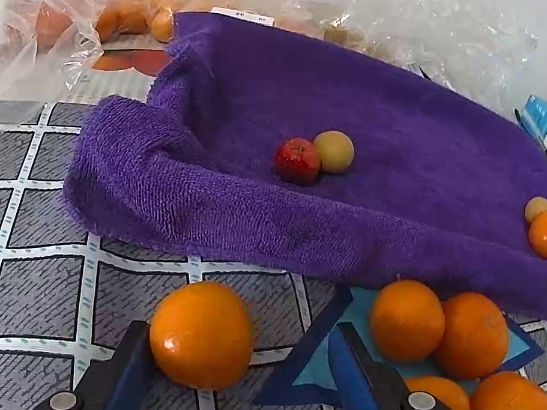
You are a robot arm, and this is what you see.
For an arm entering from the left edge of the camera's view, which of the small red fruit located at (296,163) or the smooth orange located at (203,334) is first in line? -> the smooth orange
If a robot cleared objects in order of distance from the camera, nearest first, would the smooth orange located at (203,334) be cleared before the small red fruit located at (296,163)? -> yes
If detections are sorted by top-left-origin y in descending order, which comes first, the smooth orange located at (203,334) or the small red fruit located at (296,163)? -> the smooth orange
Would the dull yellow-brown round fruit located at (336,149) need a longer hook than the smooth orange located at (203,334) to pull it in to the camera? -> yes
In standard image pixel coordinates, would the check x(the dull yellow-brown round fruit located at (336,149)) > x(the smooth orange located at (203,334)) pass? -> yes
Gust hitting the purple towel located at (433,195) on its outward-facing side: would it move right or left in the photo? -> left
